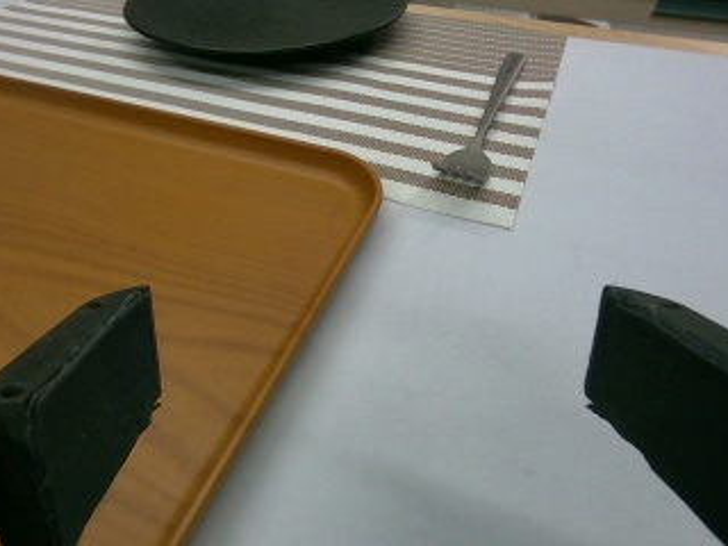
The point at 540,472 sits 5.7 inches from the camera.
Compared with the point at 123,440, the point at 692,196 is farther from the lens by 6.5 inches.
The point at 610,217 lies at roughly 9.0 inches from the camera.
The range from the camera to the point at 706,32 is 48.2 inches.
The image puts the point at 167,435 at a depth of 5.5 inches.
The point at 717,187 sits 9.8 inches from the camera.
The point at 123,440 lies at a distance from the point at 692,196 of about 10.3 inches.
